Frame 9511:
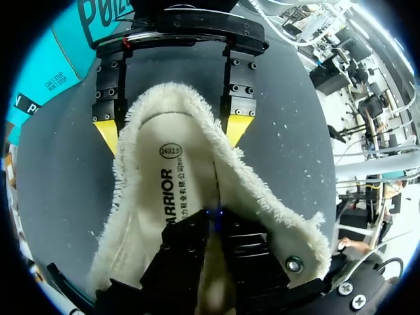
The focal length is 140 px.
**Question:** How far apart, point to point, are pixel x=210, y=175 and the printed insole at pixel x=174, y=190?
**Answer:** 0.029 m

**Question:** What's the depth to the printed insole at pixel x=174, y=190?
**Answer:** 0.097 m

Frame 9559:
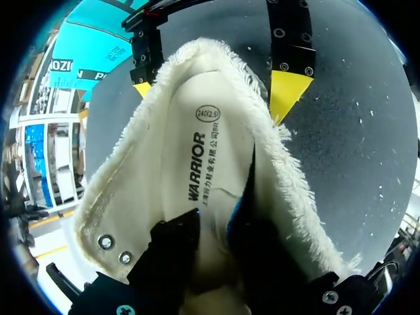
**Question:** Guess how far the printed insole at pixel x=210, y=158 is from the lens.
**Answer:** 0.092 m

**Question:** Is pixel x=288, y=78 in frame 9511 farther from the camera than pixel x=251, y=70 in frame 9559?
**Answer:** yes

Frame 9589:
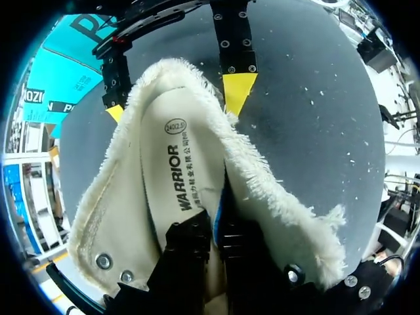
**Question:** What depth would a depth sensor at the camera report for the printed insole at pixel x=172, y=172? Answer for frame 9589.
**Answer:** 0.094 m

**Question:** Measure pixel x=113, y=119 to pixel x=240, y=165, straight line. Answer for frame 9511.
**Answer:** 0.088 m

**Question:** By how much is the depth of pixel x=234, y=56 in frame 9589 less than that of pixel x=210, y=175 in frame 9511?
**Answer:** 0.034 m

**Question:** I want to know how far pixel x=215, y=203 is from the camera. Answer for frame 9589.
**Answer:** 0.093 m

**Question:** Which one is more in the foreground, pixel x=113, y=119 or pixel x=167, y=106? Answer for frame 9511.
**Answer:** pixel x=113, y=119

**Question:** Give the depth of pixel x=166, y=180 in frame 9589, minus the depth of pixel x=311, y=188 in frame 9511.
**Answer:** -0.071 m

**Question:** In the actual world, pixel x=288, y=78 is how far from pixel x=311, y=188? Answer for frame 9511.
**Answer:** 0.189 m

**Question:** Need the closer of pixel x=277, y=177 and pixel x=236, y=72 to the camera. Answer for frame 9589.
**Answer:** pixel x=236, y=72

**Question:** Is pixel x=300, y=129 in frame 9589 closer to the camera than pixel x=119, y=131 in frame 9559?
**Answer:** yes

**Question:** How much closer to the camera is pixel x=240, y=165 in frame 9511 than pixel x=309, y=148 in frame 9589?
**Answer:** 0.021 m

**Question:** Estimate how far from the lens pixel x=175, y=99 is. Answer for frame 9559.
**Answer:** 0.092 m

